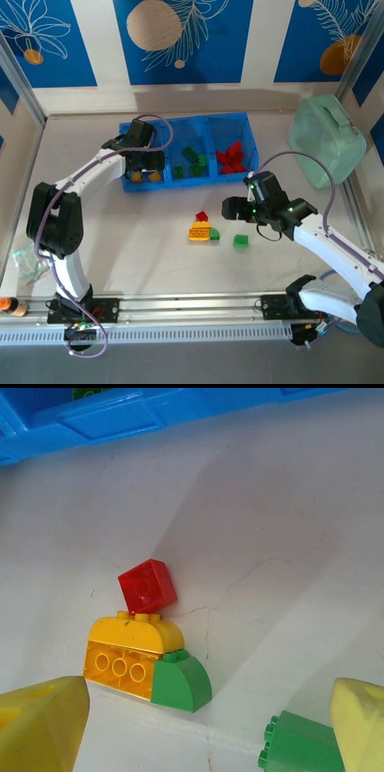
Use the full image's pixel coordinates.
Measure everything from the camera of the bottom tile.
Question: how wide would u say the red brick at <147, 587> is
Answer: 37 millimetres

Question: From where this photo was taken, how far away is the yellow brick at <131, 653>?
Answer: 226 millimetres

